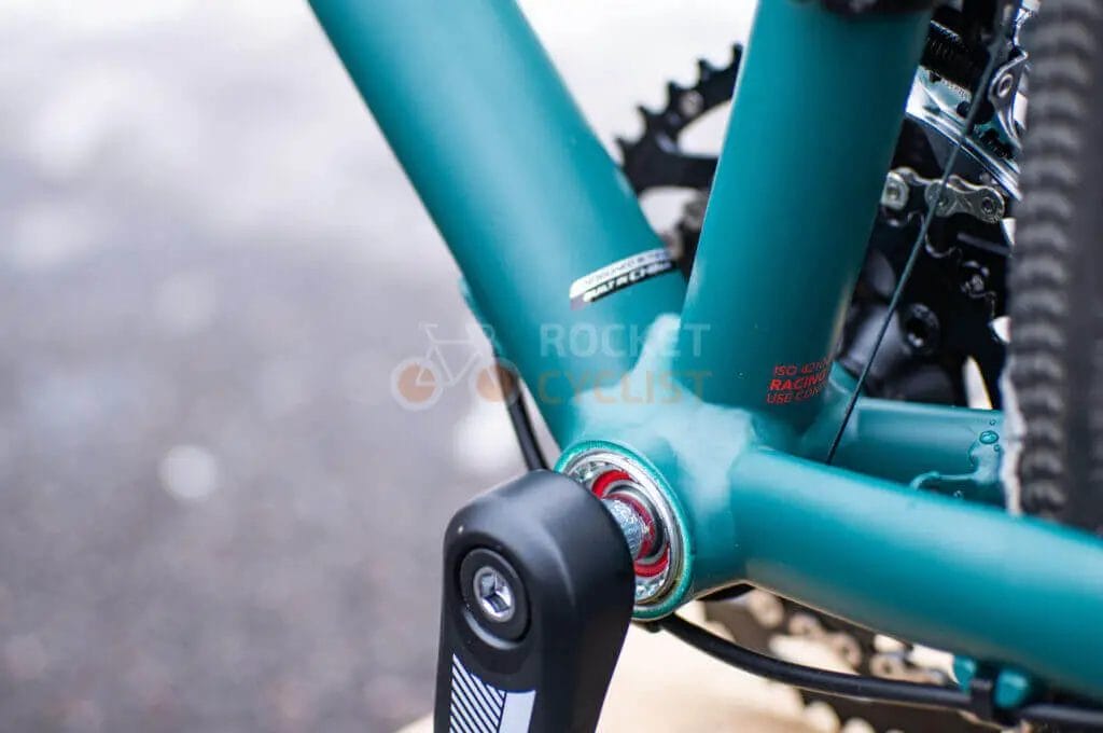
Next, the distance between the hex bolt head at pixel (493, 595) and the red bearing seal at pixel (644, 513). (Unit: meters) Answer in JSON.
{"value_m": 0.042}
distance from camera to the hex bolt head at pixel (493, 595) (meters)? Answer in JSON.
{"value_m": 0.430}
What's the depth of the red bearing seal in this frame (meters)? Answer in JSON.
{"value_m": 0.450}
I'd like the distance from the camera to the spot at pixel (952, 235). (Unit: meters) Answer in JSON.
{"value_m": 0.496}
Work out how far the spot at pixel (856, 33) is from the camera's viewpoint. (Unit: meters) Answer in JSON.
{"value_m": 0.401}
